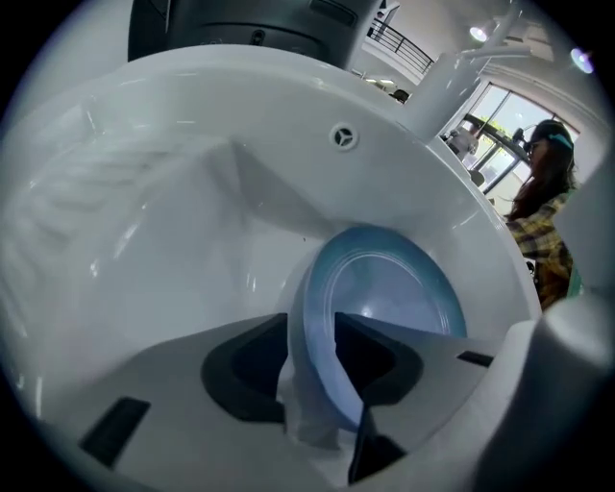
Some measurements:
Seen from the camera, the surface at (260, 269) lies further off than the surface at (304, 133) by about 3.1 centimeters.
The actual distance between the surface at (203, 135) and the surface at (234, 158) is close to 3.4 centimeters.
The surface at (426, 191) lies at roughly 15.8 centimeters from the camera.
